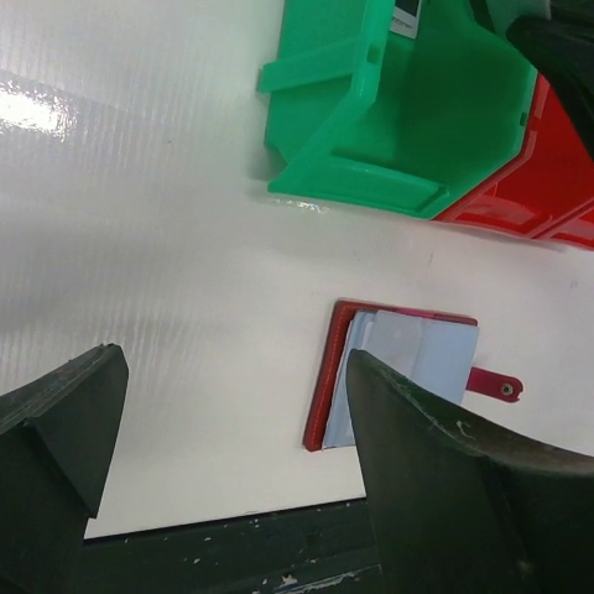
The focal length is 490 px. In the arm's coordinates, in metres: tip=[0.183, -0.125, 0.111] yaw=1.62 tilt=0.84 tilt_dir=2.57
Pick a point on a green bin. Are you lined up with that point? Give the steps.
Green bin: pixel (386, 120)
Going straight down, the gripper lands at: (124, 291)
Error right in the image ≈ 0.171 m
Error up in the image ≈ 0.090 m
Image right, in the arm's axes = (cos(yaw), sin(yaw)) = (cos(1.62), sin(1.62)) = (-0.049, 0.999)
Image up, in the arm's axes = (-sin(yaw), cos(yaw)) = (-0.999, -0.049)
Move = error right × image right + error up × image up = 0.171 × (-0.049, 0.999) + 0.090 × (-0.999, -0.049) = (-0.098, 0.166) m
New position = tip + move = (0.183, -0.125) + (-0.098, 0.166) = (0.085, 0.041) m
Distance to move = √((-0.098)² + 0.166²) = 0.193 m
Lined up (within 0.02 m)? 0.193 ≥ 0.02, so no
